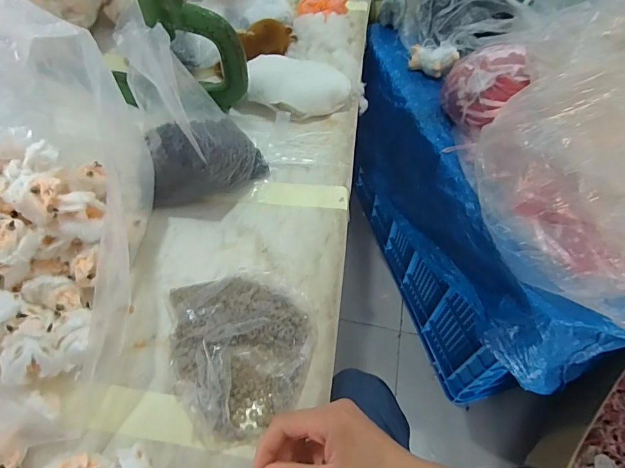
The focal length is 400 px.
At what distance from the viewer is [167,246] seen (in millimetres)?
534

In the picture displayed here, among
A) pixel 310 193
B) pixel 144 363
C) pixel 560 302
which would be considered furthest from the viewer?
pixel 560 302

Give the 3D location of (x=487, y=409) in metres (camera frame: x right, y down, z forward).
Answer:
(0.466, 0.469, 1.058)

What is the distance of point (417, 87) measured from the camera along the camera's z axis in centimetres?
100.8

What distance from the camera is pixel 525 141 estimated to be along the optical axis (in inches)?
26.77

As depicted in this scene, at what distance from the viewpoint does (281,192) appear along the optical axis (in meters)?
0.580

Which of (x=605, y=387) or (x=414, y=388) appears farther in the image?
(x=414, y=388)

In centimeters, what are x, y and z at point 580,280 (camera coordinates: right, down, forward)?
(44.7, 7.8, 66.1)

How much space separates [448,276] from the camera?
87.3 cm

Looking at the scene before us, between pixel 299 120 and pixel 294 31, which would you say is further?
pixel 294 31

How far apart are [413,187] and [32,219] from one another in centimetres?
80.7

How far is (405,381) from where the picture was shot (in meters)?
1.092

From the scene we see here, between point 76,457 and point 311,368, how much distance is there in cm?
23.1

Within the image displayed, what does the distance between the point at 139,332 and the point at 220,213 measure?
192 millimetres

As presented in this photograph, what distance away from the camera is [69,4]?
2.304 feet

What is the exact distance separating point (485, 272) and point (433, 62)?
55.5cm

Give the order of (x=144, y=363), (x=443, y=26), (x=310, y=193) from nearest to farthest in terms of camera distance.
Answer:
(x=144, y=363) → (x=310, y=193) → (x=443, y=26)

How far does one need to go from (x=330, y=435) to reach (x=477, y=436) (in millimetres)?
911

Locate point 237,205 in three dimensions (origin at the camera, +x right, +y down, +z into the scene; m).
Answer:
(-0.108, -0.041, 0.572)

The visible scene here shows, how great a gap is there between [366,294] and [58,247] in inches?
35.78

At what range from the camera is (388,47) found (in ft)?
3.635

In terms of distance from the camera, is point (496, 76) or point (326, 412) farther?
point (496, 76)

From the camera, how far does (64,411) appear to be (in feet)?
1.302
